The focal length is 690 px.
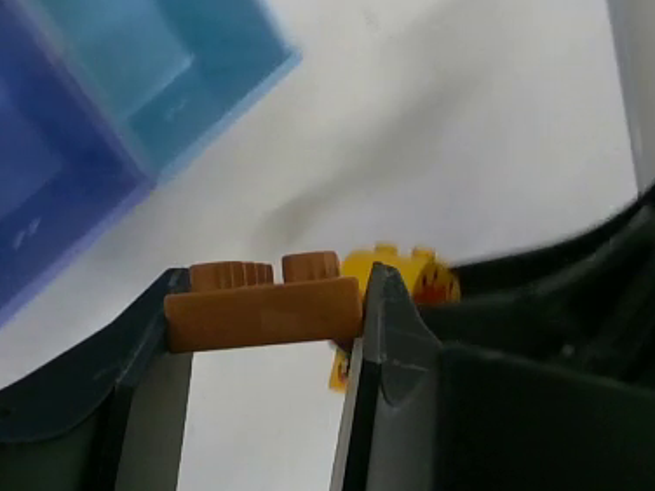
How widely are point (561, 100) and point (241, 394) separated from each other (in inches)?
12.15

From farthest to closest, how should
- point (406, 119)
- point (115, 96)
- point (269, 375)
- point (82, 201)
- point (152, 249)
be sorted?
1. point (406, 119)
2. point (269, 375)
3. point (152, 249)
4. point (115, 96)
5. point (82, 201)

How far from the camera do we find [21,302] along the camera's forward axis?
195 mm

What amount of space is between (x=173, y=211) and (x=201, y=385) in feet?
0.285

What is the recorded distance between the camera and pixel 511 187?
46.7 centimetres

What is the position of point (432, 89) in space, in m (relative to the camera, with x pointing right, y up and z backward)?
(0.061, 0.092, -0.405)

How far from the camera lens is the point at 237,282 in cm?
12.6

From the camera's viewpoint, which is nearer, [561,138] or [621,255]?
[621,255]

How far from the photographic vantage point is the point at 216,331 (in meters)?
0.120

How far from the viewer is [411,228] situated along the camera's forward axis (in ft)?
1.344

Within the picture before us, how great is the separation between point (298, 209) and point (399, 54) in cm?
10.8

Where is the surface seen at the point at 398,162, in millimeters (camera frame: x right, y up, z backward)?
(40, 47, -394)

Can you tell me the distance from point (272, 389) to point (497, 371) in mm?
330

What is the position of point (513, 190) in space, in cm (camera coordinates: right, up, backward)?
(12.3, 3.7, -46.9)

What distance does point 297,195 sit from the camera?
0.351 m

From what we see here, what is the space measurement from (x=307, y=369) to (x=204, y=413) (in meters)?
0.064

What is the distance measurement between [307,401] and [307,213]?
0.103m

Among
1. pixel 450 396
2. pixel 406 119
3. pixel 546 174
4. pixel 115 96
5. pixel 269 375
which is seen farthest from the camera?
pixel 546 174

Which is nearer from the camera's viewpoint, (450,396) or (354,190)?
(450,396)

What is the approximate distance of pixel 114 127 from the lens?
21.0cm

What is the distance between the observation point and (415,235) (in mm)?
413

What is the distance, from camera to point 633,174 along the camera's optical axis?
0.570 meters

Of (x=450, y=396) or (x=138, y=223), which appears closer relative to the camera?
(x=450, y=396)
